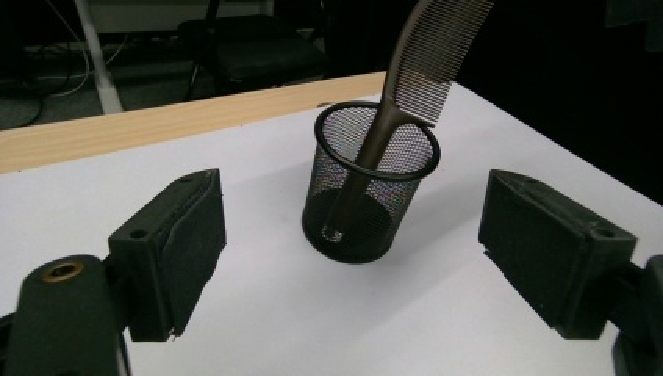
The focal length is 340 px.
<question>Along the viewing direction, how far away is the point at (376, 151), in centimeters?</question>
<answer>26.1 cm</answer>
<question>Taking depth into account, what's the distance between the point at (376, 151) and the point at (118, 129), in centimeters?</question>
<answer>29.8 cm</answer>
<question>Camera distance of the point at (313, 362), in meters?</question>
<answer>0.217 m</answer>
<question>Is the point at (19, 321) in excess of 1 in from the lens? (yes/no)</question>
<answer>Yes</answer>
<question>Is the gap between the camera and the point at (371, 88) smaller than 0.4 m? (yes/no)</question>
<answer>No</answer>
